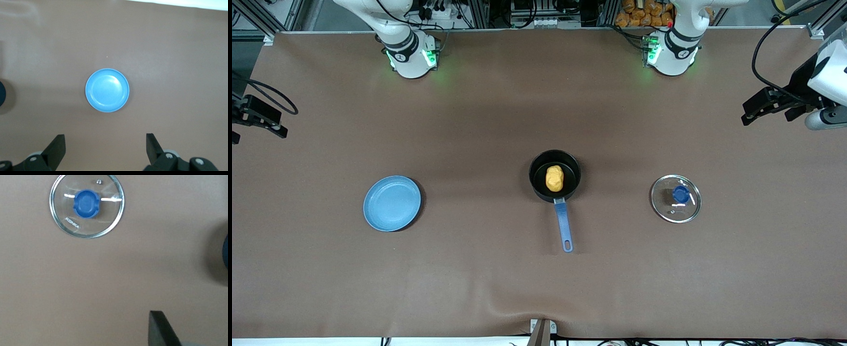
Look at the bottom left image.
In the gripper's forward direction, the gap from the tips to the lid at pixel (86, 201) measures 41 centimeters.
Pointing the TCP at the lid at pixel (86, 201) means moving it in the image up.
